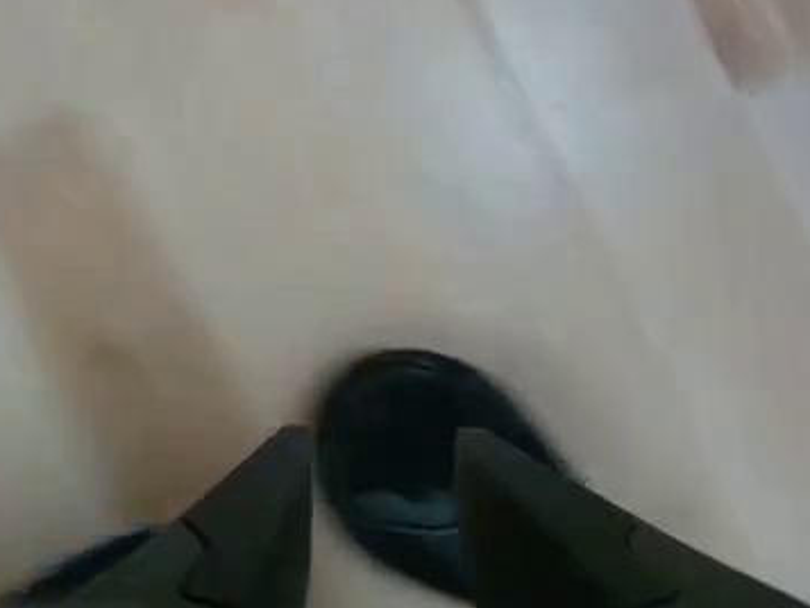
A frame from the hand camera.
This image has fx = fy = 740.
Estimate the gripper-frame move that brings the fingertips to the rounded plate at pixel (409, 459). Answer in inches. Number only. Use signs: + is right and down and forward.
(+0.5, +1.4, +2.3)
